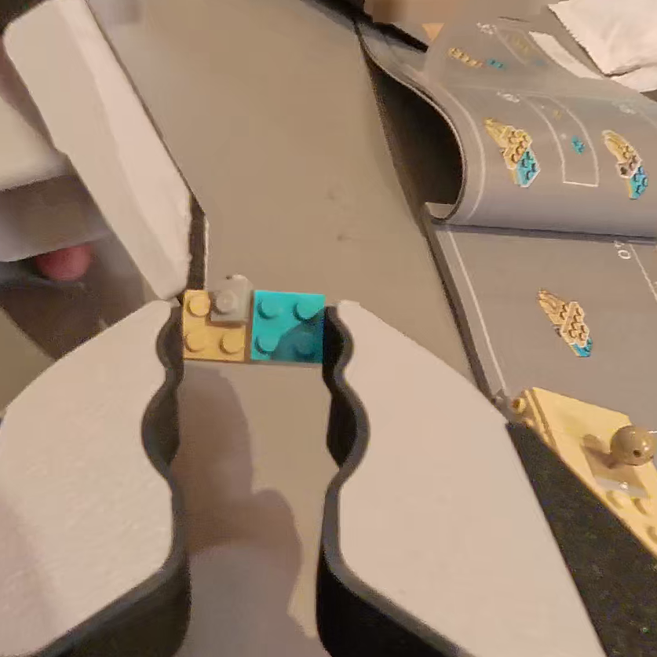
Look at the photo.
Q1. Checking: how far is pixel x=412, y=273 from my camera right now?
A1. Approximately 0.253 meters.

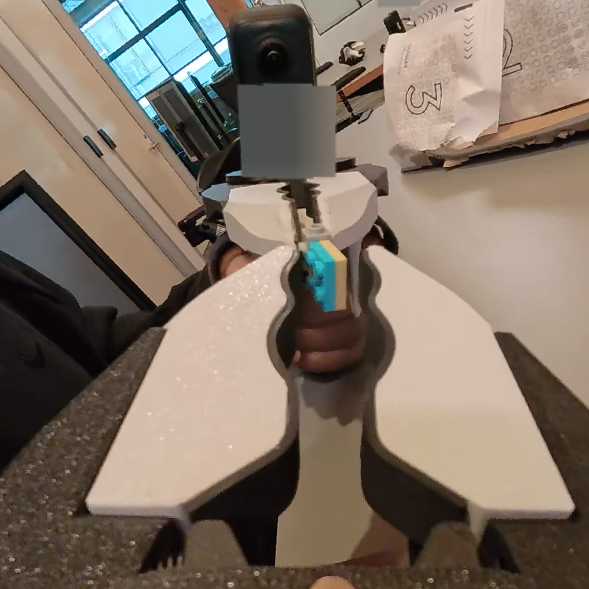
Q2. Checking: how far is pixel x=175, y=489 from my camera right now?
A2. Approximately 0.067 meters.

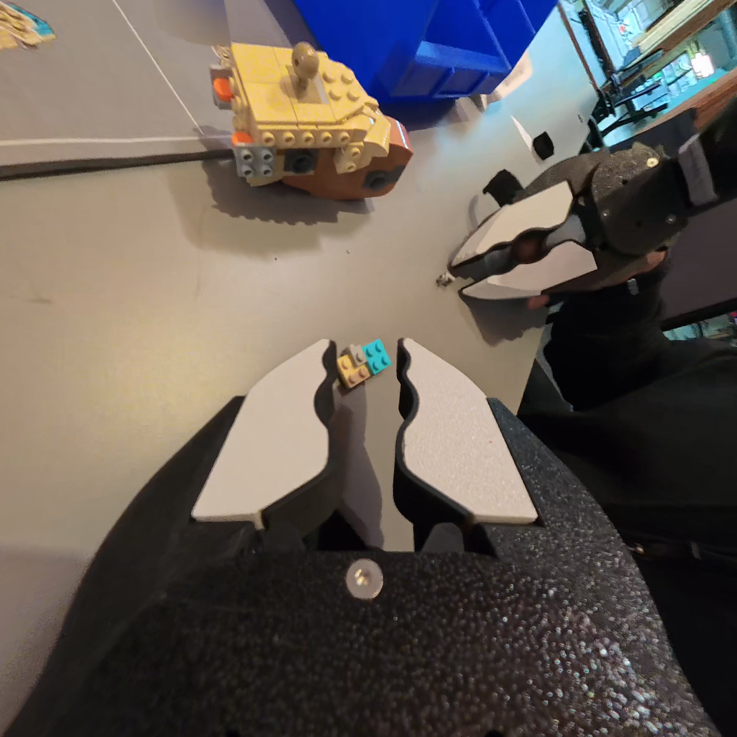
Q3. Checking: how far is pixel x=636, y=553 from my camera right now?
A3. Approximately 0.201 meters.

